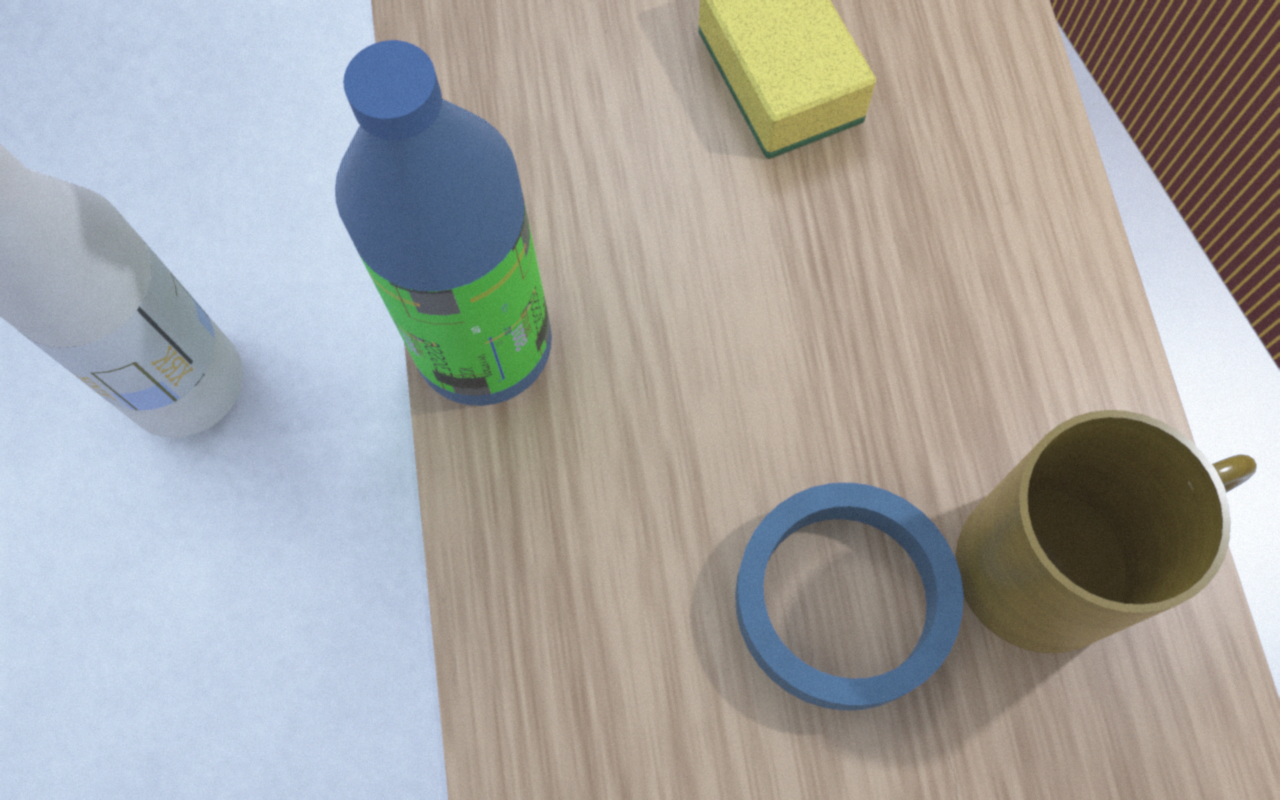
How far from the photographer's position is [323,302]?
0.61m

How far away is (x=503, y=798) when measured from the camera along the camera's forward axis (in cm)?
52.4

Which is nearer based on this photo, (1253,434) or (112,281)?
(112,281)

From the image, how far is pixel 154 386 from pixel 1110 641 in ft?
1.44

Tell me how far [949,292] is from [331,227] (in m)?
0.32

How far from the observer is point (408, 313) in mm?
490

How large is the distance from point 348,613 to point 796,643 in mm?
205

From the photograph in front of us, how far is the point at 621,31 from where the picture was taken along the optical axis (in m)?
0.66

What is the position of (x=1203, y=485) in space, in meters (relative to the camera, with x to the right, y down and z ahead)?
(0.218, 0.033, 0.467)

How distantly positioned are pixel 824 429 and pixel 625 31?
24.9cm

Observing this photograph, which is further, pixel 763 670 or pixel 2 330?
pixel 2 330

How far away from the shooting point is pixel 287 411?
58.9cm

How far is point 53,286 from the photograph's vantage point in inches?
17.49

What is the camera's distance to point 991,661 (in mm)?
541

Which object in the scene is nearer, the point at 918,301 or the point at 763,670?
the point at 763,670

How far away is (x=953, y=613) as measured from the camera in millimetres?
524

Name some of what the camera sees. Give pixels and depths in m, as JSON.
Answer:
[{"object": "mug", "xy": [1099, 531], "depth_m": 0.556}]

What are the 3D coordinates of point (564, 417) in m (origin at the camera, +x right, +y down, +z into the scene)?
(-0.036, 0.008, 0.583)
